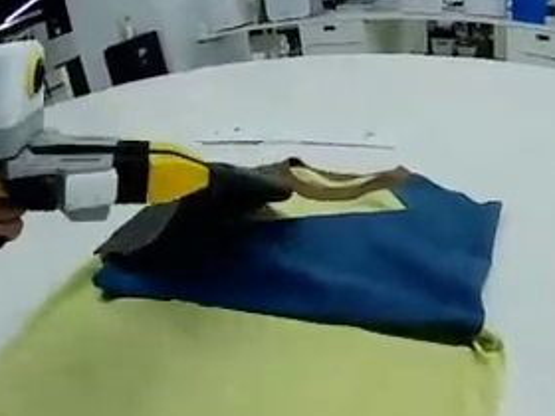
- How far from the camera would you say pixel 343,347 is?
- About 23.0 cm
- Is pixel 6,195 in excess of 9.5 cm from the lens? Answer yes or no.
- Yes
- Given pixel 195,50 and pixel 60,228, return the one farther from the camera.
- Pixel 195,50
